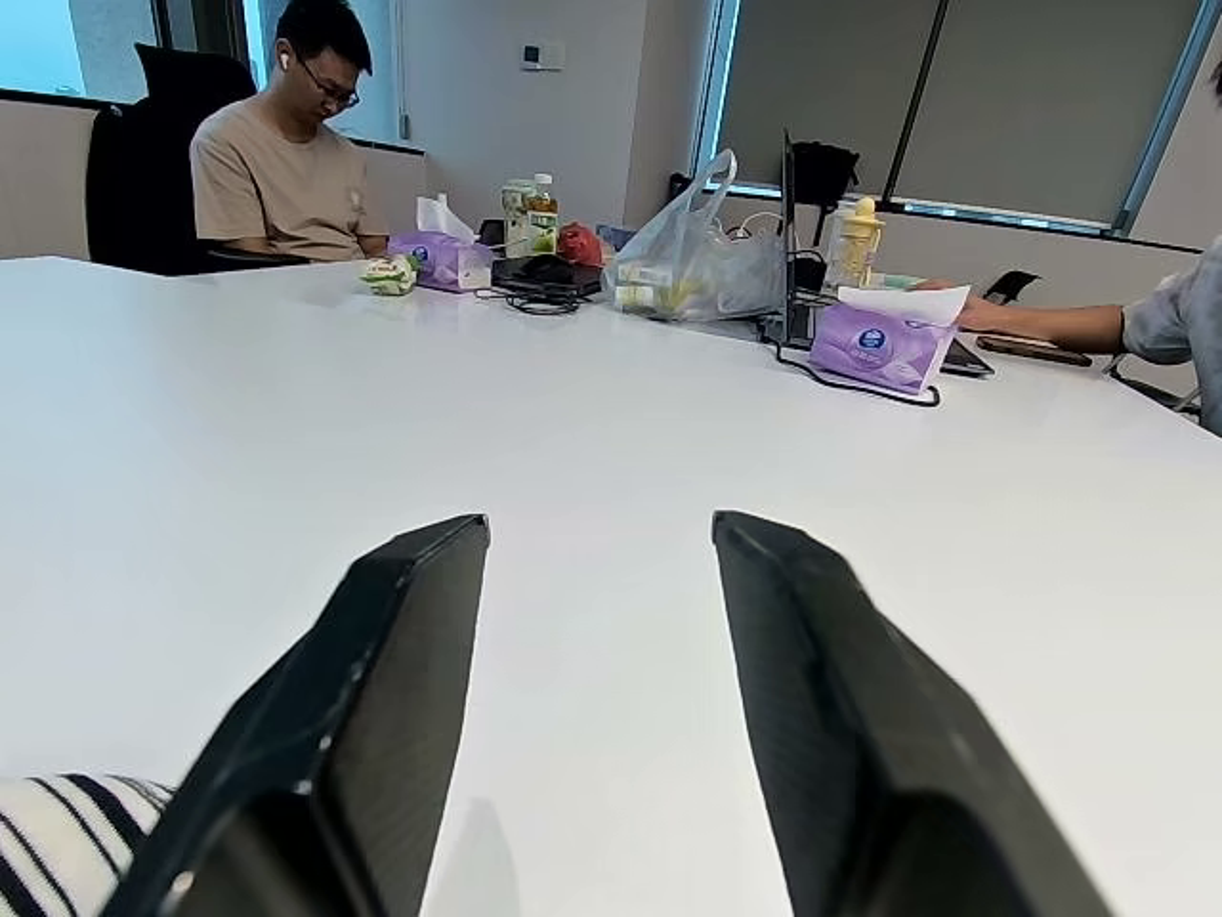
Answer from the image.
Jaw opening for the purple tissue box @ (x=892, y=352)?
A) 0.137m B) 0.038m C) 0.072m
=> C
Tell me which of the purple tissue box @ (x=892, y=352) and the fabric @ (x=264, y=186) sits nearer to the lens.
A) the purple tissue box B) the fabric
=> A
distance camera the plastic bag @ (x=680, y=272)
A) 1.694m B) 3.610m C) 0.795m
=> C
